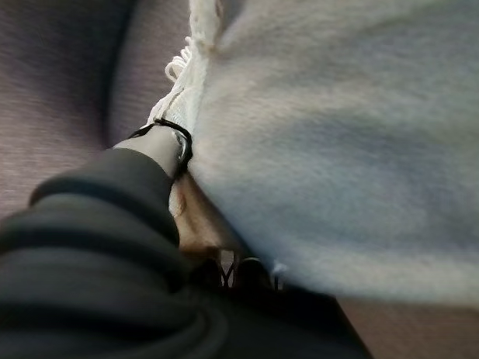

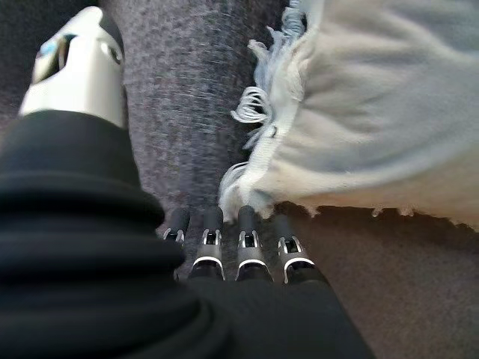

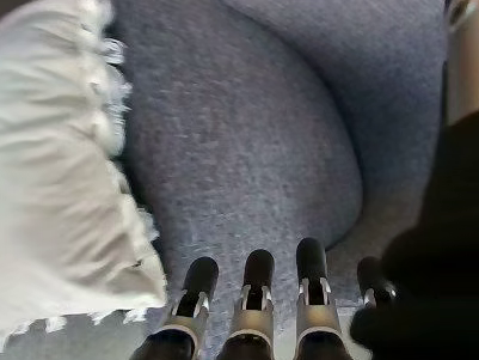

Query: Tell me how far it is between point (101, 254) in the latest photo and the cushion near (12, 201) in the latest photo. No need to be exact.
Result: My estimate is 10 centimeters.
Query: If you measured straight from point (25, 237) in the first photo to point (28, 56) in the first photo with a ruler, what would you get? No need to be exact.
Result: Estimated: 68 centimeters.
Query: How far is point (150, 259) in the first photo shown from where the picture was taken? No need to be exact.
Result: About 5 centimeters from the camera.
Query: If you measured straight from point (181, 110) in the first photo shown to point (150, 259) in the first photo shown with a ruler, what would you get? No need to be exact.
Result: approx 7 centimeters
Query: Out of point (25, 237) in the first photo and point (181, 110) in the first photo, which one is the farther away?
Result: Point (181, 110) in the first photo, by depth.
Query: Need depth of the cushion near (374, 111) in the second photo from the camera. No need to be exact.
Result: The camera is 14 centimeters from the cushion near (374, 111) in the second photo.
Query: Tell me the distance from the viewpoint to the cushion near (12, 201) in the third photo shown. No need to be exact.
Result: 40 centimeters or so.
